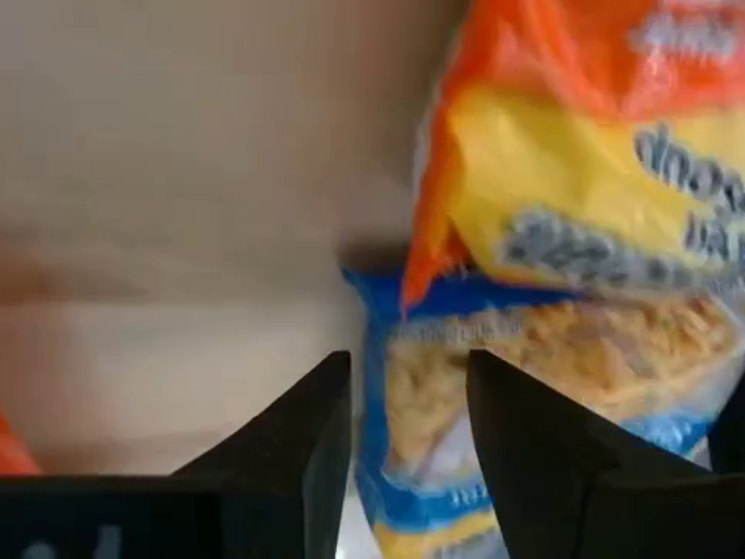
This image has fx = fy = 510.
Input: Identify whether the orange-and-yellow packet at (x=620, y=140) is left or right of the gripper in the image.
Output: That's right.
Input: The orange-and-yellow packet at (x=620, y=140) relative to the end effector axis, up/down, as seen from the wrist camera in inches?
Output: Roughly 1.9 inches up.
